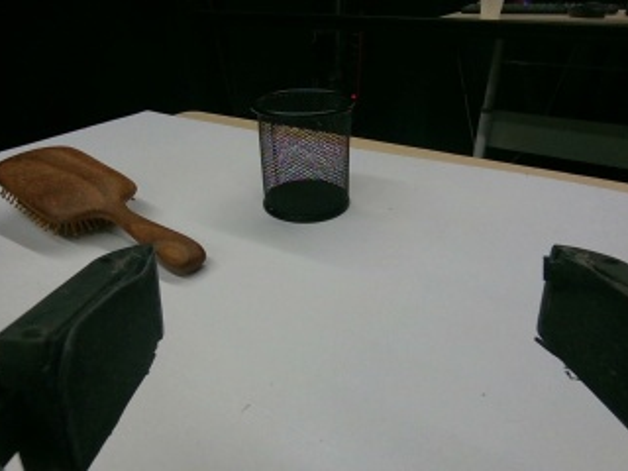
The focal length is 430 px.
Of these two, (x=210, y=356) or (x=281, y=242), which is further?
(x=281, y=242)

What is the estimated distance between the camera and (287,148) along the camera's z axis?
347mm

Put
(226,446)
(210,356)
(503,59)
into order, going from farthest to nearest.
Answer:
(503,59) → (210,356) → (226,446)

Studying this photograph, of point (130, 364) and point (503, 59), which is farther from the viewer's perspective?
point (503, 59)

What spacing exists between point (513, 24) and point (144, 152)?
0.769 metres

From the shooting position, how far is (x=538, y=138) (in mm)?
1452

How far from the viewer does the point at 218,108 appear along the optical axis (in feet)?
5.568

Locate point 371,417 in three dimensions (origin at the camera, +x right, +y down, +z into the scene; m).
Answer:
(0.029, 0.089, 0.210)

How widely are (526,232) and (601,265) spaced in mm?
307

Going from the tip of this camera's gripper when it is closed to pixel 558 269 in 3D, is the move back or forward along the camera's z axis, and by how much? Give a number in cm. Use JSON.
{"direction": "back", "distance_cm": 2.6}

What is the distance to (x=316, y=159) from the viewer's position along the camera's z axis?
0.350 meters

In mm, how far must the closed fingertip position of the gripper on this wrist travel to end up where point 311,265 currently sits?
212

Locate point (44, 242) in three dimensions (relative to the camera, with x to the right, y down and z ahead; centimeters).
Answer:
(-22.8, 0.6, 35.7)

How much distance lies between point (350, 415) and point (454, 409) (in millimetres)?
52

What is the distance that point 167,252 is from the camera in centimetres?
30.6

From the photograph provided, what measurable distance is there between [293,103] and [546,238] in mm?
246

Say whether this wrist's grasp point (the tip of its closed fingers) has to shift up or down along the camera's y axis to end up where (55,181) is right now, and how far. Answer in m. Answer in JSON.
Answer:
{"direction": "up", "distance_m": 0.052}

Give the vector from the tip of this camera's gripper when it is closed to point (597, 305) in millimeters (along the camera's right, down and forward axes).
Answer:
(44, 6, -35)

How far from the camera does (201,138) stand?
1.934 feet

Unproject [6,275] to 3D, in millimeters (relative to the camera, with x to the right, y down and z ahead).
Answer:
(-231, 30, 317)

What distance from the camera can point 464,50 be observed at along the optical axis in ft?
5.772

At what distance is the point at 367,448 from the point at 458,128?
188.9cm

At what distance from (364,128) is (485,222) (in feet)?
5.858

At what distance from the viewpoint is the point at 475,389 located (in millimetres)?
223

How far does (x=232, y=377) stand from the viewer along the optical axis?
0.233 m

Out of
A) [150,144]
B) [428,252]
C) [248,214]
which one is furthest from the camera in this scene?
[150,144]

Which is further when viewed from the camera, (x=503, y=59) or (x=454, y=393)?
(x=503, y=59)
